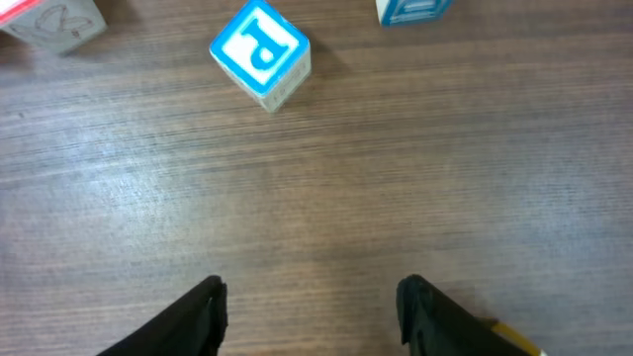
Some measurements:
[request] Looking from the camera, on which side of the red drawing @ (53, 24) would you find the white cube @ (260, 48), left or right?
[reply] right
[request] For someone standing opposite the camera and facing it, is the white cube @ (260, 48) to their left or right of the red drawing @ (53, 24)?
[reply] left
